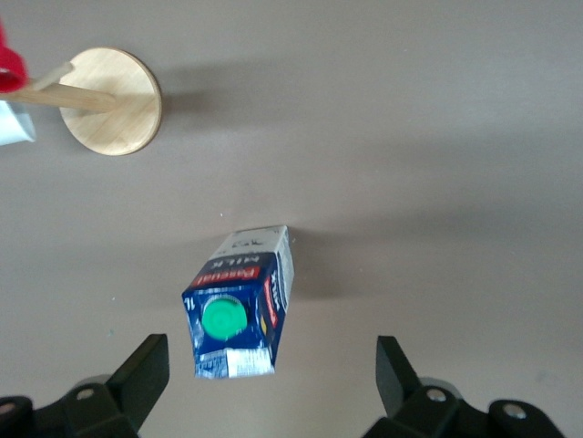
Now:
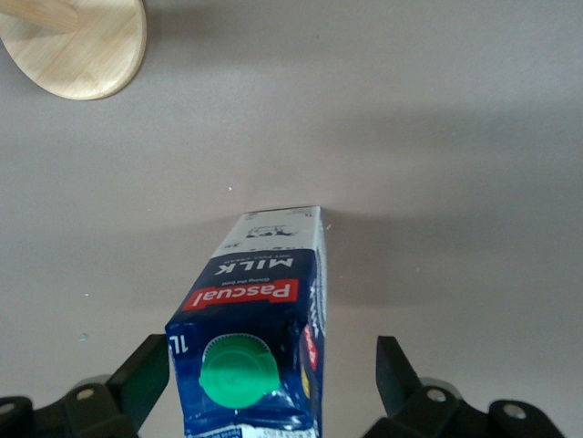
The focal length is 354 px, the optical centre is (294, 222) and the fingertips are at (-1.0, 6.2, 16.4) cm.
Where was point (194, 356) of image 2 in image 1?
[198, 310]
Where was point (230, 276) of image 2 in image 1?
[219, 268]
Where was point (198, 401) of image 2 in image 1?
[201, 334]
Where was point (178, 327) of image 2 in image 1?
[189, 293]
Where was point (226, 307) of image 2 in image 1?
[216, 284]
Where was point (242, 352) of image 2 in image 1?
[225, 306]
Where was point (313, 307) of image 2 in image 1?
[275, 290]
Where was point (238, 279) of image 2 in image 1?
[224, 269]
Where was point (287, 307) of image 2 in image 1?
[252, 282]
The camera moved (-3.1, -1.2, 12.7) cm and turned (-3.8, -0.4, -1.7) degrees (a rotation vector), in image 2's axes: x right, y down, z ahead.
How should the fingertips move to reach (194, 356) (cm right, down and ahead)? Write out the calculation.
Same point in image 1: (198, 310)
Lens distortion: small
Without the rotation = (198, 310) rotated by (3.8, 0.4, 1.7) degrees = (200, 283)
Shift in y = 283 − 356 = -73 px
Pixels from centre = 283 − 222 = 61 px
Depth = (focal length × move down − pixels from centre × move ahead) ÷ shift = (354 × (-1.2) − 61 × 12.7) ÷ (-73) = (-424.8 − 774.7) ÷ (-73) = -1199.5 ÷ (-73) = 16.4 cm
Right of the camera = (x − centre x) × depth ÷ focal length = (194 − 294) × 16.4 ÷ 354 = -4.6 cm
Down from the camera = (y − centre y) × depth ÷ focal length = (356 − 222) × 16.4 ÷ 354 = 6.2 cm
From the fingertips = (right, down, depth) − fingertips = (-4.6, 6.2, 16.4) − (-1.0, 6.2, 16.4) = (-3.6, 0.0, 0.0) cm
Between the fingers? maybe
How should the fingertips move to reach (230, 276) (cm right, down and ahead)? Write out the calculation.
Same point in image 1: (219, 268)
Lens distortion: small
Without the rotation = (219, 268) rotated by (3.8, 0.4, 1.7) degrees = (221, 242)
Shift in y = 242 − 276 = -34 px
Pixels from centre = 242 − 222 = 20 px
Depth = (focal length × move down − pixels from centre × move ahead) ÷ shift = (354 × (-1.2) − 20 × 12.7) ÷ (-34) = (-424.8 − 254) ÷ (-34) = -678.8 ÷ (-34) = 20.0 cm
Right of the camera = (x − centre x) × depth ÷ focal length = (230 − 294) × 20.0 ÷ 354 = -3.6 cm
Down from the camera = (y − centre y) × depth ÷ focal length = (276 − 222) × 20.0 ÷ 354 = 3.1 cm
From the fingertips = (right, down, depth) − fingertips = (-3.6, 3.1, 20.0) − (-1.0, 6.2, 16.4) = (-2.6, -3.1, 3.6) cm
Between the fingers? no
